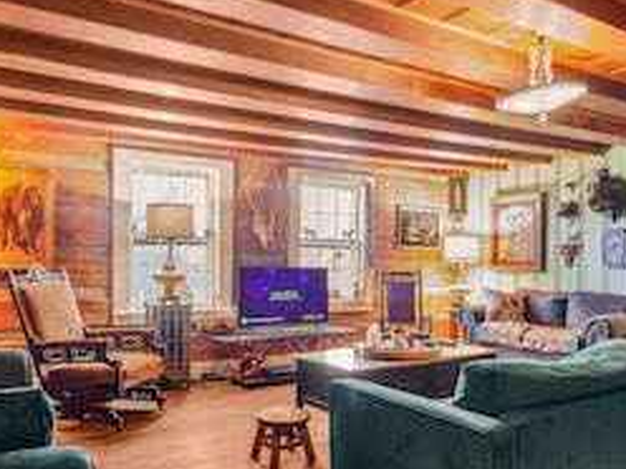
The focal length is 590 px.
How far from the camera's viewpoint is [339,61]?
353 cm

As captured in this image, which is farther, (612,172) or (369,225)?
(369,225)

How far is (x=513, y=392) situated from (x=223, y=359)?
4403mm

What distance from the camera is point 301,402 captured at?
4115 millimetres

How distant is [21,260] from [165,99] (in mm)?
2034

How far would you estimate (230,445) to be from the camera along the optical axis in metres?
3.66

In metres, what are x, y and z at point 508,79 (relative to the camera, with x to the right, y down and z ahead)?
(1.17, -0.91, 3.49)

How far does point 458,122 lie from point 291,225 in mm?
2261

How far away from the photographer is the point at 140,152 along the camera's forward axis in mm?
5587

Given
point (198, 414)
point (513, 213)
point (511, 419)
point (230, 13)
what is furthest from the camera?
point (513, 213)

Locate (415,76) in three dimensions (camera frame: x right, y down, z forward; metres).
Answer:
(0.67, -1.00, 3.82)

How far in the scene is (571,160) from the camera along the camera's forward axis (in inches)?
248

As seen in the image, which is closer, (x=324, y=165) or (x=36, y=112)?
(x=36, y=112)

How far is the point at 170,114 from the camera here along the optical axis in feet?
14.6

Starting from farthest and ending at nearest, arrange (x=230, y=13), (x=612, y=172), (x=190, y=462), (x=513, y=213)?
(x=513, y=213)
(x=612, y=172)
(x=190, y=462)
(x=230, y=13)

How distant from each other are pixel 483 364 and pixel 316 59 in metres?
2.13

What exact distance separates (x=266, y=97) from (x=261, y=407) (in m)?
2.35

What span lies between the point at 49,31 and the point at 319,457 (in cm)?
267

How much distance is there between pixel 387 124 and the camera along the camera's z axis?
14.8ft

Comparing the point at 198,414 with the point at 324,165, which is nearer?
the point at 198,414

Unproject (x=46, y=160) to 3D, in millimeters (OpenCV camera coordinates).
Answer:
(-2224, -604, 5188)

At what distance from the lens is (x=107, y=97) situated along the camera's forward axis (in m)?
4.08

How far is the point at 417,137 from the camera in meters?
5.26
